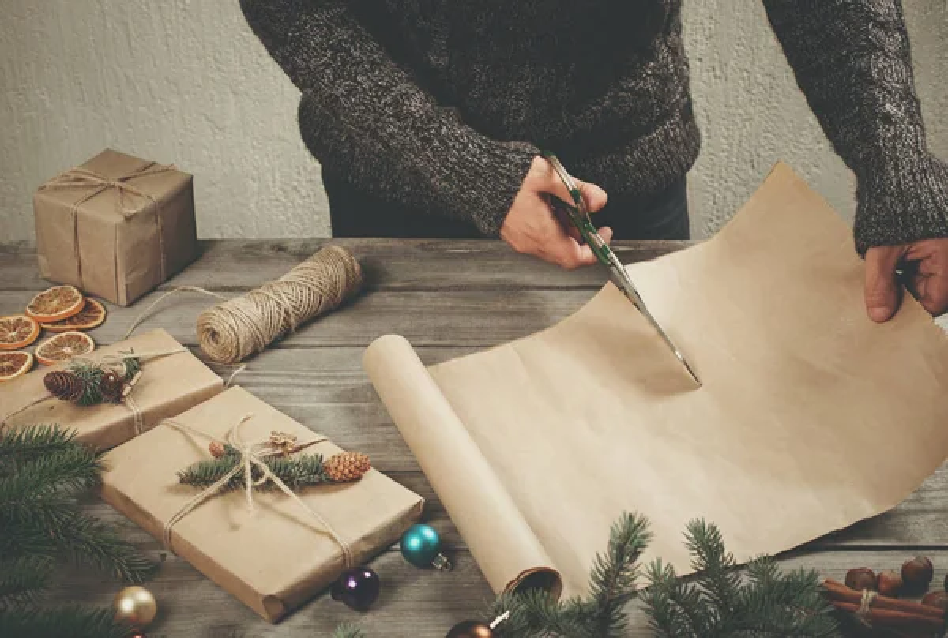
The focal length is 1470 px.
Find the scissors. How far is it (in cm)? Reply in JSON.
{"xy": [609, 256], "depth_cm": 124.4}
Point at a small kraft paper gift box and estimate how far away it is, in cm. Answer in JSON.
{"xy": [263, 523], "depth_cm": 106.9}
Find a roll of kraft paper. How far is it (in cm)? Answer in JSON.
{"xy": [458, 471], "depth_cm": 109.4}
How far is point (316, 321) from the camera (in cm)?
136.2
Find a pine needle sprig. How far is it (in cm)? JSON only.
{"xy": [275, 463], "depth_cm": 110.4}
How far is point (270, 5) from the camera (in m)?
1.302
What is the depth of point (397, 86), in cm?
130.1
